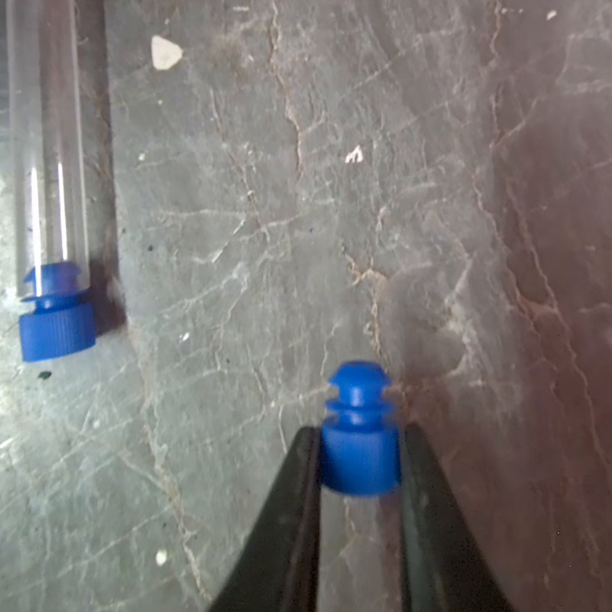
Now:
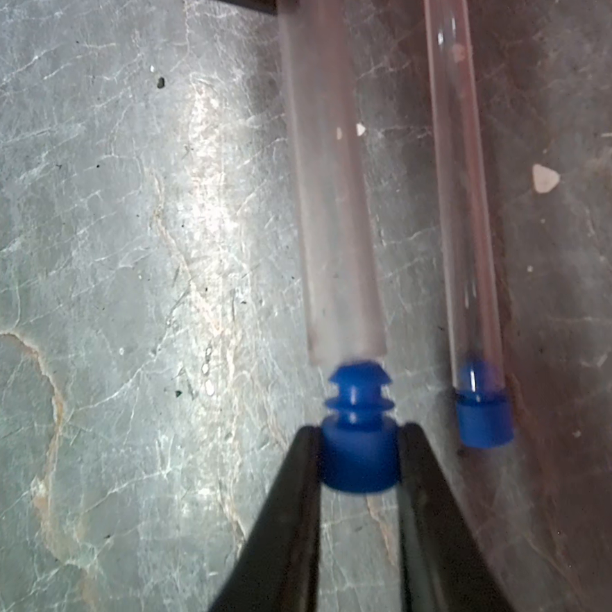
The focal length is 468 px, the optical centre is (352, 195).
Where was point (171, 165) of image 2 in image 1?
out of view
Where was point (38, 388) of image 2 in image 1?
out of view
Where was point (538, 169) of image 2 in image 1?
[157, 42]
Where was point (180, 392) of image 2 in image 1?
out of view
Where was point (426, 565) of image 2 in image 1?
on the gripper
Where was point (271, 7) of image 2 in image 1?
moved
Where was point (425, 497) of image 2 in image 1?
on the gripper
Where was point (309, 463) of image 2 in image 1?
on the gripper
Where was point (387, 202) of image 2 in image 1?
out of view
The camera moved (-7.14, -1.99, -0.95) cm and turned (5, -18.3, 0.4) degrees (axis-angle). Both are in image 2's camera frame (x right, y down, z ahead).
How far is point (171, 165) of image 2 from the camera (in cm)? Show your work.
In image 1: out of view, so can't triangulate
Estimated depth ≈ 17.1 cm
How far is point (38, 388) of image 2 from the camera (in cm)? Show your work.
In image 1: out of view, so can't triangulate
Estimated depth ≈ 16.6 cm
